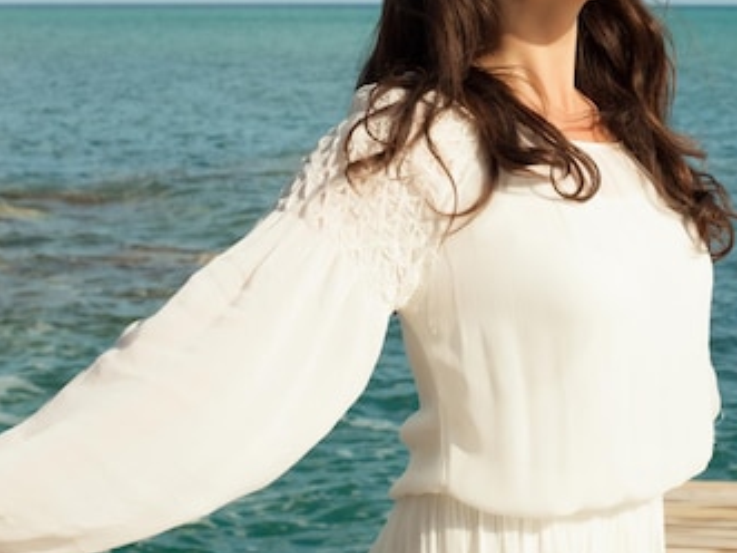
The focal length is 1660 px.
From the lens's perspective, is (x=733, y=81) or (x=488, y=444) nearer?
(x=488, y=444)

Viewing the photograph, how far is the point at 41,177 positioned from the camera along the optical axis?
93.4 feet

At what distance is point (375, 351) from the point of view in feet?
6.95

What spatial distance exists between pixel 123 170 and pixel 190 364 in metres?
27.9

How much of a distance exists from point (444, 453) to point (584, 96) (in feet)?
2.30

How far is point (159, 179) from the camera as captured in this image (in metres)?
28.0

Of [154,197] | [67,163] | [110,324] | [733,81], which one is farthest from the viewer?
[733,81]

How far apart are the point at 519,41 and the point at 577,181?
0.29 meters

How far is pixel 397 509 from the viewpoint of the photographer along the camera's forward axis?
2.24 metres

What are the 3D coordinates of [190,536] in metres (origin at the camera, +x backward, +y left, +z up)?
(-10.13, 1.08, -1.57)

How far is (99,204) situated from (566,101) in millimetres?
22421

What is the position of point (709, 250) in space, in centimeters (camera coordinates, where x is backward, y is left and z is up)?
(-247, -51, 4)

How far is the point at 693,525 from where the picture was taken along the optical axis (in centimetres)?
655

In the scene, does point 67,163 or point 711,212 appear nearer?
point 711,212

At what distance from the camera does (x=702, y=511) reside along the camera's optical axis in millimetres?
6717

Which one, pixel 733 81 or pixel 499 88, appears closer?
pixel 499 88

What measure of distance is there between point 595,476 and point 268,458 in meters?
0.43

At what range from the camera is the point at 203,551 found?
32.4ft

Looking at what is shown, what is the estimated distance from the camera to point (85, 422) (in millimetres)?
1994

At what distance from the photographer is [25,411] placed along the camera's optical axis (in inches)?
497

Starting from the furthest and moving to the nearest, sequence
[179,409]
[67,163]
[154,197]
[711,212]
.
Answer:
[67,163] > [154,197] > [711,212] > [179,409]

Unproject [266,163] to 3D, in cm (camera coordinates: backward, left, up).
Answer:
(-3122, 193, 212)

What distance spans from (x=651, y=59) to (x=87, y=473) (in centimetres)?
121
